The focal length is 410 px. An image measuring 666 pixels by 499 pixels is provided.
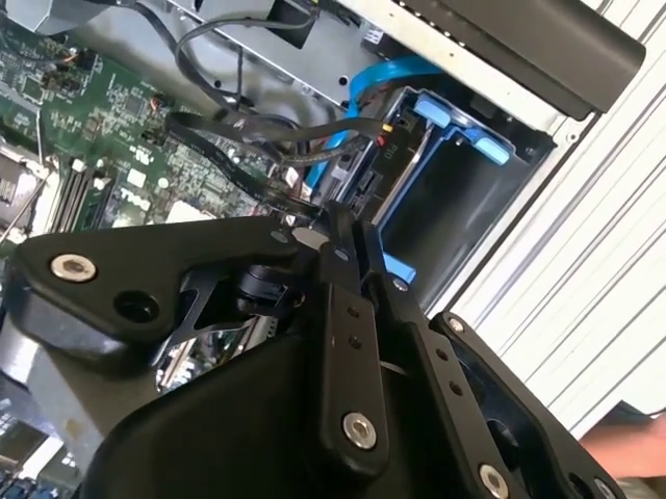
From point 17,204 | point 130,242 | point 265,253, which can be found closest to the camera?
point 130,242

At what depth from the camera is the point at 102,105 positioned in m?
0.334

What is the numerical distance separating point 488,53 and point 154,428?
17.2 cm

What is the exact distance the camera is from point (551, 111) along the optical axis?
0.170 meters

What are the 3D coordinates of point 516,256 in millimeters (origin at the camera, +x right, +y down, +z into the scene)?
(163, 8, 361)

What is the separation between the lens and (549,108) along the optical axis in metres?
0.170

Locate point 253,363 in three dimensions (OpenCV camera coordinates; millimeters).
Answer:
(-15, 22, 78)

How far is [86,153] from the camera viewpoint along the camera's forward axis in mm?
346

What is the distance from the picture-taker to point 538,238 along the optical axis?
1.160 feet

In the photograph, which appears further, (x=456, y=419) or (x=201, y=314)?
(x=201, y=314)

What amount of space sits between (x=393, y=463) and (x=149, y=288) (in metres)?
0.053

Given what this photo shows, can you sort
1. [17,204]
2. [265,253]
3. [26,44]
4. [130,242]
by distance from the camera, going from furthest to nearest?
[17,204]
[26,44]
[265,253]
[130,242]

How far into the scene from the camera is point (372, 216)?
211mm

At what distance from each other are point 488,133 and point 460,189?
0.076 m

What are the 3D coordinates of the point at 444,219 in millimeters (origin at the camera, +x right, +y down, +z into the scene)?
(71, -17, 259)

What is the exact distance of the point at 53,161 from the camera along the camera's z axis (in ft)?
1.146

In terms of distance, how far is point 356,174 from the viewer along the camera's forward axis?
210 mm

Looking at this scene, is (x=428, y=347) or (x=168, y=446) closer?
(x=168, y=446)

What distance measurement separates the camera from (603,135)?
12.53 inches

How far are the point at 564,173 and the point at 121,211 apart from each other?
14.82 inches

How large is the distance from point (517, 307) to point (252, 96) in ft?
0.978

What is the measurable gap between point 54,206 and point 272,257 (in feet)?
1.117

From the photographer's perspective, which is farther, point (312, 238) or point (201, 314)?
point (312, 238)
